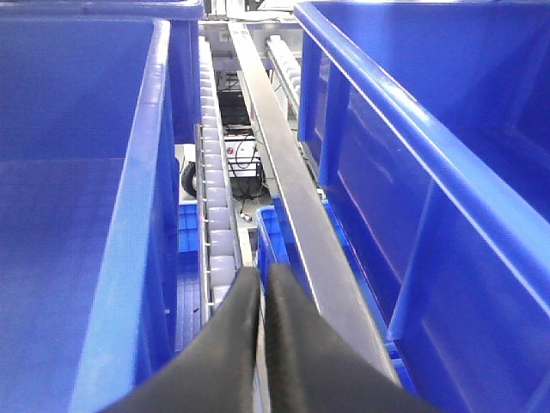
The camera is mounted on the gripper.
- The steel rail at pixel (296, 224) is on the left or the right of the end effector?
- Right.
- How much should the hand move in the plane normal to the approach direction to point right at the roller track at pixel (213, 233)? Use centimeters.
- Left by 4.7 cm and down by 12.8 cm.
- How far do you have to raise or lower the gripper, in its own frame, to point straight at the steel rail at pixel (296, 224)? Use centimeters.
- Down by 8.0 cm.
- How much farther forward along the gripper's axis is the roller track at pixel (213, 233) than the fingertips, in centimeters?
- 27.9 cm.
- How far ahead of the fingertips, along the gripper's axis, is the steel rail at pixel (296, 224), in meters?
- 0.202 m.
